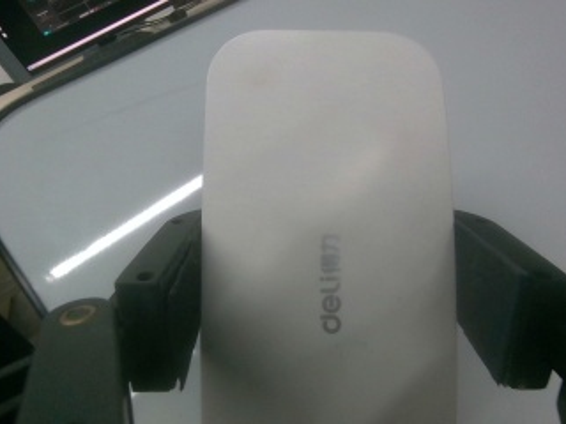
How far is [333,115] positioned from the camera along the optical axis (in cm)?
9.7

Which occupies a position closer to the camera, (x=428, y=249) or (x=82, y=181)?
(x=428, y=249)

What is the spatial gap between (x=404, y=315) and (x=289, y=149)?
49mm

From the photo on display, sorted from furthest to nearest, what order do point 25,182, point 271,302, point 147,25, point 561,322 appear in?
point 147,25
point 25,182
point 271,302
point 561,322

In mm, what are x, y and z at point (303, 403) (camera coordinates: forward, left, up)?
(87, -5, -44)

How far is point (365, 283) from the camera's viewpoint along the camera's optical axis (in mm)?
91

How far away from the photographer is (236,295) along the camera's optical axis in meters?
0.090

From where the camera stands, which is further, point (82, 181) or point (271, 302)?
point (82, 181)

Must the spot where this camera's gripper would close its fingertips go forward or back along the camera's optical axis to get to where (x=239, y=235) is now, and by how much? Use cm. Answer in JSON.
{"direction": "back", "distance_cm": 2.1}

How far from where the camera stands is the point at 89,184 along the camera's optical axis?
15.1cm

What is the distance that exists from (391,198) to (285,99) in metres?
0.037

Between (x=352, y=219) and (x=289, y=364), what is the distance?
3.7cm

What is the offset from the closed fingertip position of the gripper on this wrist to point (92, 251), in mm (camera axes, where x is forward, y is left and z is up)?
(34, 84, -8)

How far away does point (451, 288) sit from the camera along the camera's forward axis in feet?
0.300

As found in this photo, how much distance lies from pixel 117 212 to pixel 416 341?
0.387ft

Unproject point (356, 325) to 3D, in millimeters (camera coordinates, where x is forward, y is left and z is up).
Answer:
(89, -17, -27)

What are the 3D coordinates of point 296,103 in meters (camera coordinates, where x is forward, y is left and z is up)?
(0.098, -0.003, 0.028)

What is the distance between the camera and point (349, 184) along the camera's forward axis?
0.309 ft

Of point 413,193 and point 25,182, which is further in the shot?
point 25,182

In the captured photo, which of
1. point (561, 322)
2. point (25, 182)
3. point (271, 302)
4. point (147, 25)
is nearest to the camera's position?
point (561, 322)

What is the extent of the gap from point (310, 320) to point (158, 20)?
1738 mm

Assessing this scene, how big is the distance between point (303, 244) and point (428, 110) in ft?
0.157

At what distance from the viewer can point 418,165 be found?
0.095 m

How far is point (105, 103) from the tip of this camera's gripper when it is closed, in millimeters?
107

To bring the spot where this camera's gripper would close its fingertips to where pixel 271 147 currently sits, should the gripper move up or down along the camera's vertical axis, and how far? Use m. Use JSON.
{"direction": "up", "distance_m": 0.024}

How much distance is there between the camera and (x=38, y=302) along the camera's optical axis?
14.2 centimetres

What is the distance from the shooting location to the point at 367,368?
8.8 cm
